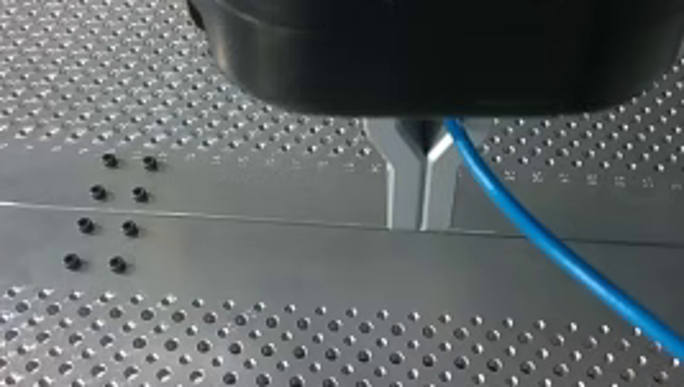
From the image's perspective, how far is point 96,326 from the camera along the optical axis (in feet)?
1.636

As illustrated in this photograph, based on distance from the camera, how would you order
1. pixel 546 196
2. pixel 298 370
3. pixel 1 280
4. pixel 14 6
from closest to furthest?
1. pixel 298 370
2. pixel 1 280
3. pixel 546 196
4. pixel 14 6

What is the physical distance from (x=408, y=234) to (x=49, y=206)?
254 mm

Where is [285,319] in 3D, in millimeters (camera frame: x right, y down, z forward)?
(-36, 80, 499)

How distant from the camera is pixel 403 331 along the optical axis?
0.492m

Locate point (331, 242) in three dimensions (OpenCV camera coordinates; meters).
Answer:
(-0.007, 0.034, 0.536)

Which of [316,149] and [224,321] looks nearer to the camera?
[224,321]

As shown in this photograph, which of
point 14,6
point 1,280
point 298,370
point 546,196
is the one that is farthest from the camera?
point 14,6

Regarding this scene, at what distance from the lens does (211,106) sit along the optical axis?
618mm

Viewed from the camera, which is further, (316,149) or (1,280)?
(316,149)

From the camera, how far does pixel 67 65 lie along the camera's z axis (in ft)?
2.131

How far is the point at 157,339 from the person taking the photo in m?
0.489

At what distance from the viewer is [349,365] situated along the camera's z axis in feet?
1.567

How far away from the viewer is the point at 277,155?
1.922 ft

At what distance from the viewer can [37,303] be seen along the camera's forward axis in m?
0.507

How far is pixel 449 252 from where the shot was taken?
1.740 ft

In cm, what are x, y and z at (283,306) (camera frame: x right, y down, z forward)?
(-3.8, 7.3, 50.4)

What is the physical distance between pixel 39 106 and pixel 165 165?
4.85 inches

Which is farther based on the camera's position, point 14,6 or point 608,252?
point 14,6

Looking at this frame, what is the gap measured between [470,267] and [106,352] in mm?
239

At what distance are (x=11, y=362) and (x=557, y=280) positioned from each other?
0.348 meters

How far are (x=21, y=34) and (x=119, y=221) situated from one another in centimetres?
23.3

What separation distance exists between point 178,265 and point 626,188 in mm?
324
